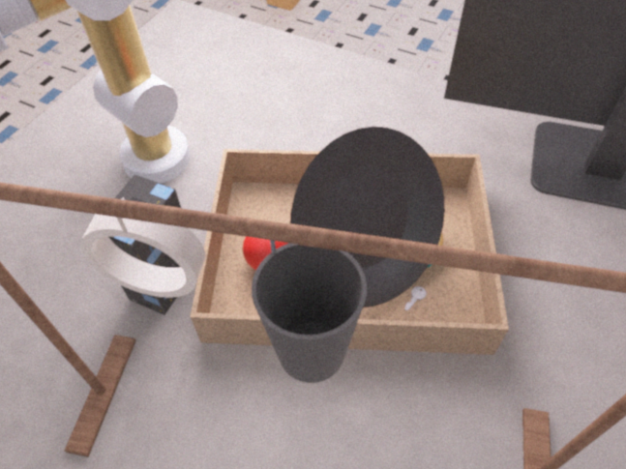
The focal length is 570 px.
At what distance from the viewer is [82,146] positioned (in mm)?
1018

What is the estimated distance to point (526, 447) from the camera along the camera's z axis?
68.6cm

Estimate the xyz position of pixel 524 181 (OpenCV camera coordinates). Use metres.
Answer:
(0.351, -0.088, 0.952)

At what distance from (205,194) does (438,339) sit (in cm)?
44.7

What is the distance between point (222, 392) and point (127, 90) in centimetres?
45.0

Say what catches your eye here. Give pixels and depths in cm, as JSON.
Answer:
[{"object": "cup", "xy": [310, 307], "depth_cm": 44.9}, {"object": "plate", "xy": [374, 200], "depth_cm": 78.1}, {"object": "monitor", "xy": [584, 64], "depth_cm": 82.4}]

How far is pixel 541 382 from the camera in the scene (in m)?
0.746

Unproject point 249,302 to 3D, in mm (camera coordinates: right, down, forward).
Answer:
(-92, 98, 820)

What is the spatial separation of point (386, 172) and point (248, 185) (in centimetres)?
27.0

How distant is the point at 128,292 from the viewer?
80.4 centimetres

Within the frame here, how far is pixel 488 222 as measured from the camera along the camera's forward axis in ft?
2.650

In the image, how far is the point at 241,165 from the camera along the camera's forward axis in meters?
0.924

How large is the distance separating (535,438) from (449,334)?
0.158 m

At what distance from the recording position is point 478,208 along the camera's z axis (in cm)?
85.6

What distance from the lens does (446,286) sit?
2.724 feet

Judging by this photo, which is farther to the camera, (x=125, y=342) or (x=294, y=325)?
(x=125, y=342)
